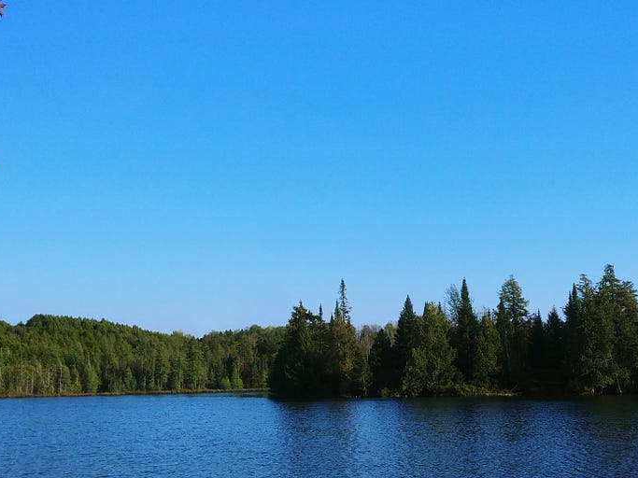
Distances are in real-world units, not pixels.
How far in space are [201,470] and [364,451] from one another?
34.8 ft

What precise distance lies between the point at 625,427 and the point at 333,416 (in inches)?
1166

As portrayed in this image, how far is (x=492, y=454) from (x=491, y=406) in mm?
37525

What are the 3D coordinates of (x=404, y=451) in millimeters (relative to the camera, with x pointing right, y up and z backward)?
(5393, -13424, -40825)

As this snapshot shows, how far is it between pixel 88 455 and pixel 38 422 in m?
34.4

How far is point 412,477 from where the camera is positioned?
32.4 m

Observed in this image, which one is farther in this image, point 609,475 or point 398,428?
point 398,428

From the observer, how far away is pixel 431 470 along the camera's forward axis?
111 ft

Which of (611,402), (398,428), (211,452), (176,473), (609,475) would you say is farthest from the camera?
(611,402)

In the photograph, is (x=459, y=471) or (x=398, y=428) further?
(x=398, y=428)

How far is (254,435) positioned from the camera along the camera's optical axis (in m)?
53.5

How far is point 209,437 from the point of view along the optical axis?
52.9 meters

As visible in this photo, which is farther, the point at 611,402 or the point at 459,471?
the point at 611,402

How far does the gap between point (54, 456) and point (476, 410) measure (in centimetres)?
4238

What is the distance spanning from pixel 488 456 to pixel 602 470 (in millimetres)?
7323

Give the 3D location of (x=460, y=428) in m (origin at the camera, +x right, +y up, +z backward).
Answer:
(11.52, -15.33, -52.07)

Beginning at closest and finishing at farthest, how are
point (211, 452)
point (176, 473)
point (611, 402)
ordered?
point (176, 473) → point (211, 452) → point (611, 402)

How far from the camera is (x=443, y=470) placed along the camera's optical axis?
3392cm

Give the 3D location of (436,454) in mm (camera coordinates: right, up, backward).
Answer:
(7175, -13095, -39172)

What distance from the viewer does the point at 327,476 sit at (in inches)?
1322

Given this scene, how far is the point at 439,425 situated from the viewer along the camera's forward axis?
180ft

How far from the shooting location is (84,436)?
57354 millimetres

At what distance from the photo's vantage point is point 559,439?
143ft
